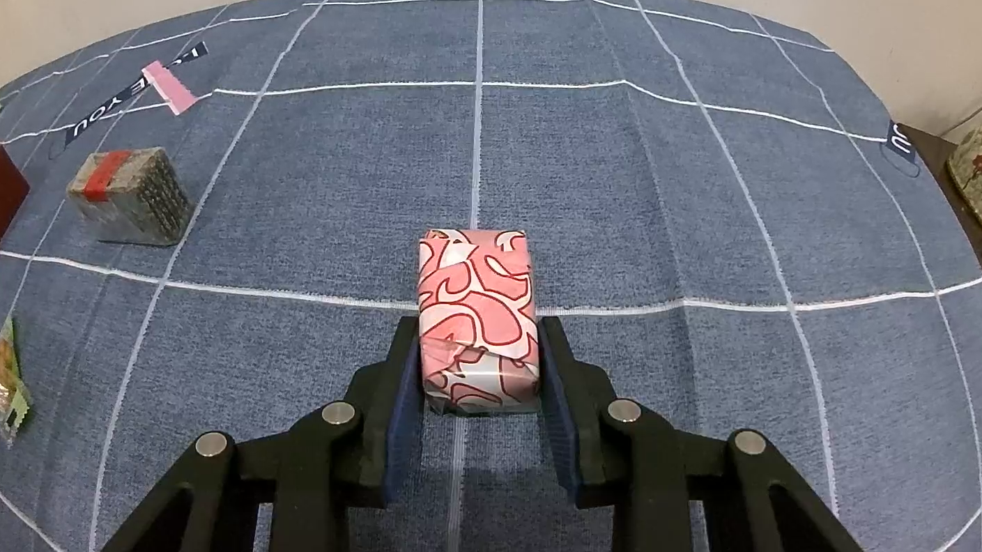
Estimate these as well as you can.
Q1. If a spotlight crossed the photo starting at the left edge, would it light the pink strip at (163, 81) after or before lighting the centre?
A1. before

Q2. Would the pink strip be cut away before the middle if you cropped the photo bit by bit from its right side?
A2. no

